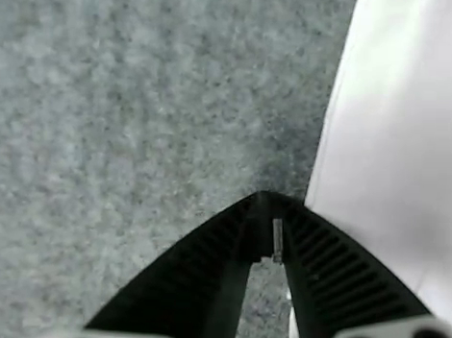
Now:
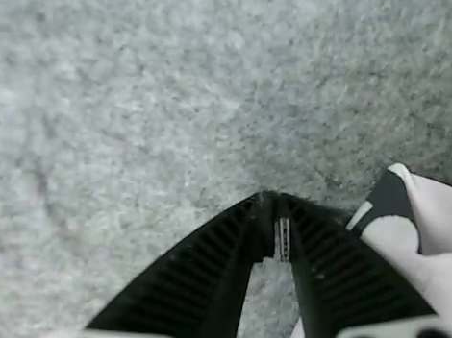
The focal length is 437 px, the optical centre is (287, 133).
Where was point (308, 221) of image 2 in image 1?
on the gripper
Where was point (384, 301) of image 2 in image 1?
on the gripper
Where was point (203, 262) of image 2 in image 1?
on the gripper
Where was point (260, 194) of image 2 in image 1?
moved
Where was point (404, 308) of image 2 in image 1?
on the gripper
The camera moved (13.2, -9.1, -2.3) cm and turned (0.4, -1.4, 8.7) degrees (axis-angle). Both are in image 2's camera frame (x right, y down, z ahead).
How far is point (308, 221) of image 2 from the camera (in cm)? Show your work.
In image 1: it moves with the camera, so can't triangulate
Estimated depth ≈ 10.8 cm
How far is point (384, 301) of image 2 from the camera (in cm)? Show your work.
In image 1: it moves with the camera, so can't triangulate
Estimated depth ≈ 8.5 cm
